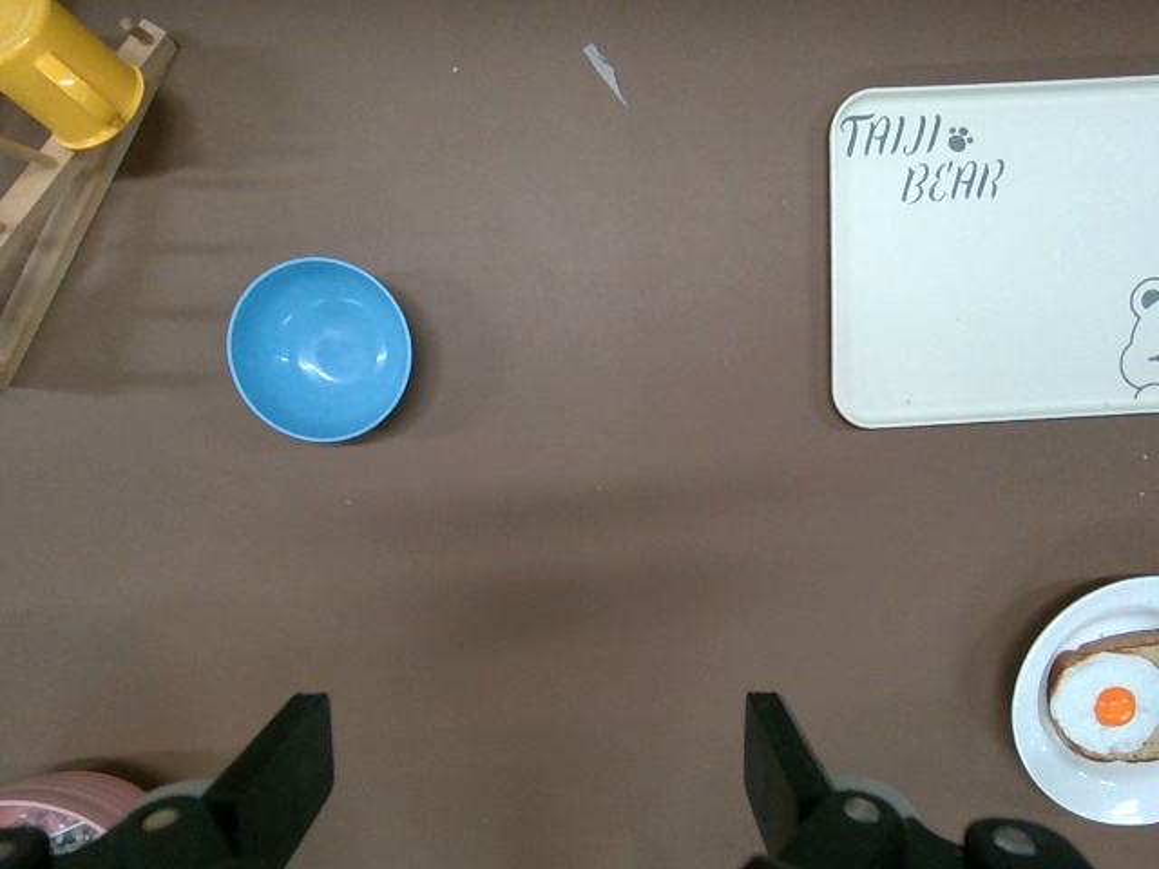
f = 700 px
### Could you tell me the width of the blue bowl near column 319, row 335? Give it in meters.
Close to 0.133 meters.

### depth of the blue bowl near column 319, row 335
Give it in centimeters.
Depth: 54.6 centimeters.

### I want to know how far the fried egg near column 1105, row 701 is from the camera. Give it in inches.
About 23.3 inches from the camera.

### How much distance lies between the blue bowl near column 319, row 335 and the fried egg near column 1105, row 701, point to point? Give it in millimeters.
They're about 718 millimeters apart.

